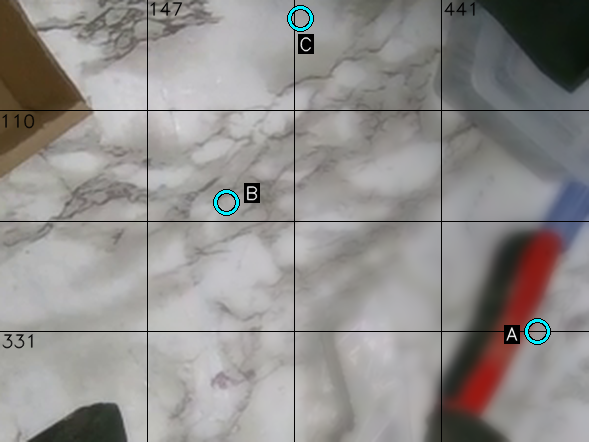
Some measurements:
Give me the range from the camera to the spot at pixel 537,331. 52 cm
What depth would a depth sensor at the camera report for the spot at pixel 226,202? 37 cm
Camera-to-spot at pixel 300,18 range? 40 cm
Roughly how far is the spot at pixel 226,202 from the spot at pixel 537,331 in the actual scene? 26 cm
